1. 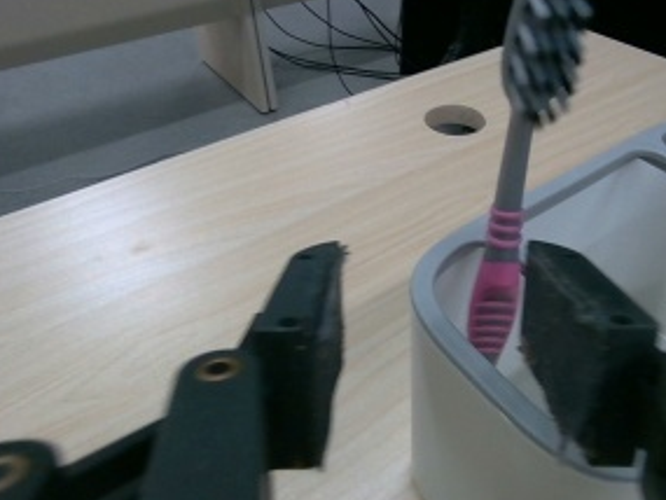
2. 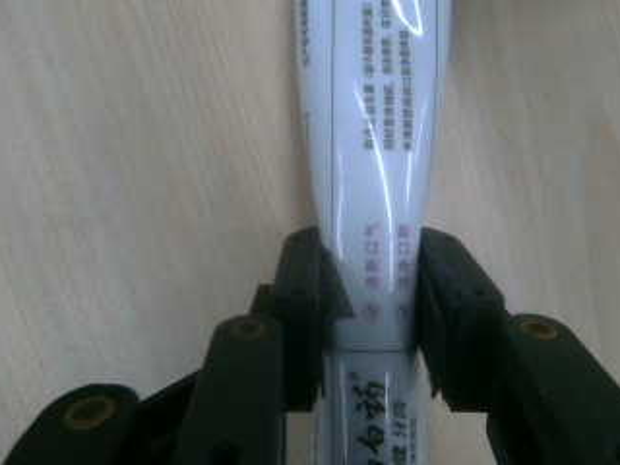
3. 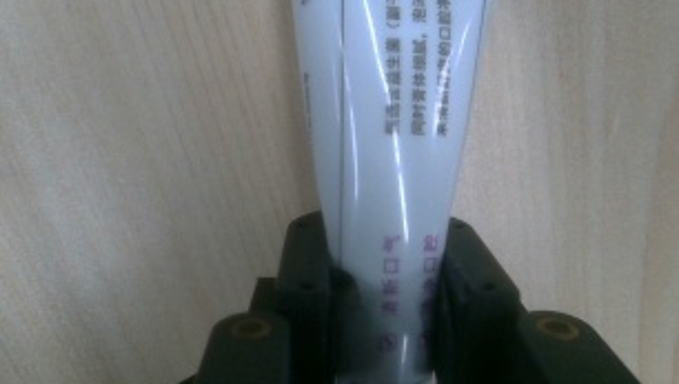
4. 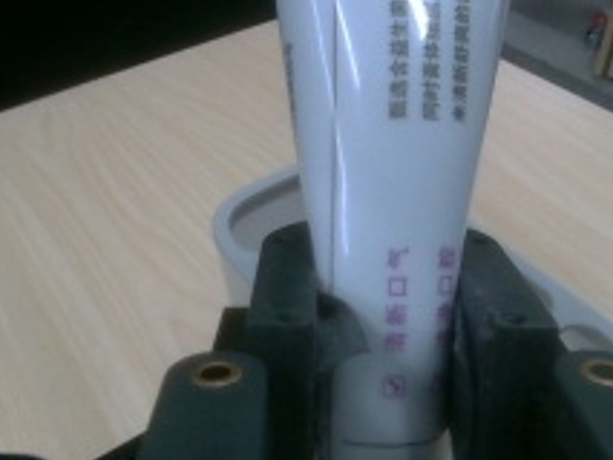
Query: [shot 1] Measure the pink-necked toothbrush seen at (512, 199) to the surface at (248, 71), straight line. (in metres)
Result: about 1.68m
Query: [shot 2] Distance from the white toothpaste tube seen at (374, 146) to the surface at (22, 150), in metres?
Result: about 0.10m
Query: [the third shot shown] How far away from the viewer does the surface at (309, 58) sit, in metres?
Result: about 0.07m
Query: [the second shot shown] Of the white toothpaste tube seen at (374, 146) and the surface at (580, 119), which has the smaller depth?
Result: the white toothpaste tube seen at (374, 146)
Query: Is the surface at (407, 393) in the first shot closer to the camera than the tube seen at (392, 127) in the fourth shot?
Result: no
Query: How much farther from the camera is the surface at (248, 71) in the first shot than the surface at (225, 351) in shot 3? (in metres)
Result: 1.59m
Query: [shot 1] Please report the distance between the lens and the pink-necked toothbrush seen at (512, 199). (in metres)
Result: about 0.10m
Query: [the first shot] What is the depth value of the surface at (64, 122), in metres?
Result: about 1.72m
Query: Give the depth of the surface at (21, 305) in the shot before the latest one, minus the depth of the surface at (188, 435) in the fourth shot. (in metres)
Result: 0.05m
